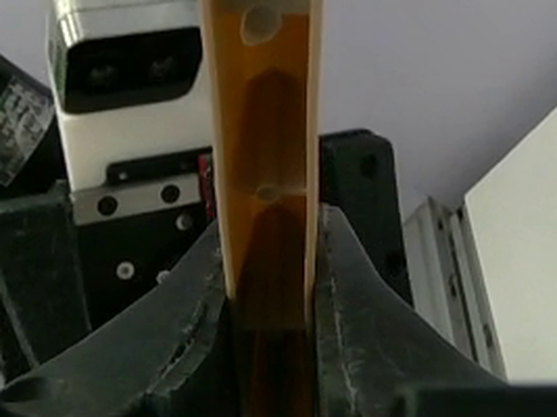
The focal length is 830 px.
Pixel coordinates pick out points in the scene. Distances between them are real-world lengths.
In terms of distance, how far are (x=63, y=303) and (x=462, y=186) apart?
643 millimetres

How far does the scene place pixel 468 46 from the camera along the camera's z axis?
0.735m

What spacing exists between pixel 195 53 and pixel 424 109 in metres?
0.557

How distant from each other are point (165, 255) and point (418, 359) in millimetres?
194

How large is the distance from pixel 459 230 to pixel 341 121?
0.154m

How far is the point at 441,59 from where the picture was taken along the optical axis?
74.4 centimetres

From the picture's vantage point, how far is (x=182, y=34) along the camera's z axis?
0.777 feet

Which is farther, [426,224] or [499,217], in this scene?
[426,224]

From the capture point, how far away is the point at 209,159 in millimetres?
269

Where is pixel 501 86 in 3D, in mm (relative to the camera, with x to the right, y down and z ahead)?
(209, -114, 757)

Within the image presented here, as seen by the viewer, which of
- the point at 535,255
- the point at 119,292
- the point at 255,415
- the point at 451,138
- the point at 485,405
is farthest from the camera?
the point at 451,138

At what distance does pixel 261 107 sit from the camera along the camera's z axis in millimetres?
93

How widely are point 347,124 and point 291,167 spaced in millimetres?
699

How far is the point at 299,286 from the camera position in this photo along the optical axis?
11.2 centimetres

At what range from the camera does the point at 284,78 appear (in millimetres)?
90

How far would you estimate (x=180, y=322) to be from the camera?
9.5cm

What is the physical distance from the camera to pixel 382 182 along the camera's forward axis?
267 millimetres

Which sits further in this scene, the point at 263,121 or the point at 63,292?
the point at 63,292

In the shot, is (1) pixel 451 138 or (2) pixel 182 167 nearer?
(2) pixel 182 167

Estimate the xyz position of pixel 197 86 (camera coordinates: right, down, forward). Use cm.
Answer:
(-2.5, -3.9, 25.8)

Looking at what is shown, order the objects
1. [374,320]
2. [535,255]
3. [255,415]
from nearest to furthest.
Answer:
1. [374,320]
2. [255,415]
3. [535,255]

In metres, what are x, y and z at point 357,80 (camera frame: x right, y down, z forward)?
(0.074, -0.121, 0.762)
